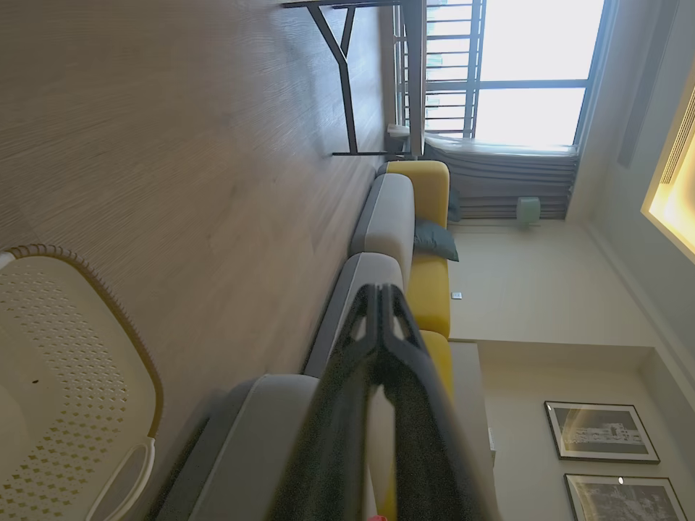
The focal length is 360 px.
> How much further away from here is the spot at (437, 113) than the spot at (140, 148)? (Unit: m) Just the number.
2.81
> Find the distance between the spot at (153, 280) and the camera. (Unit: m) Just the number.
0.69
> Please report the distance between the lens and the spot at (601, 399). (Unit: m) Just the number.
2.14
